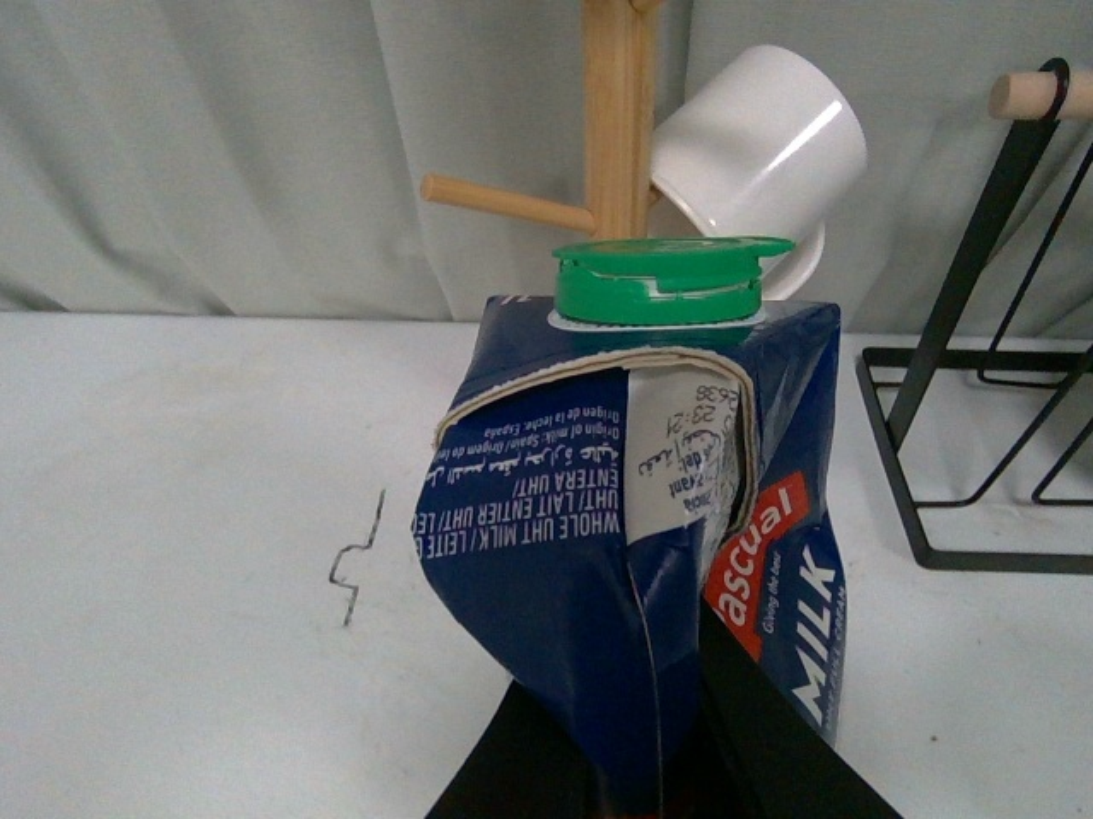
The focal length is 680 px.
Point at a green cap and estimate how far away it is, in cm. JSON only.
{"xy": [658, 278], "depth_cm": 8.5}
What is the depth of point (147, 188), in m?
0.345
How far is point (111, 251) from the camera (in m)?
0.395
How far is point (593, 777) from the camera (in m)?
0.066
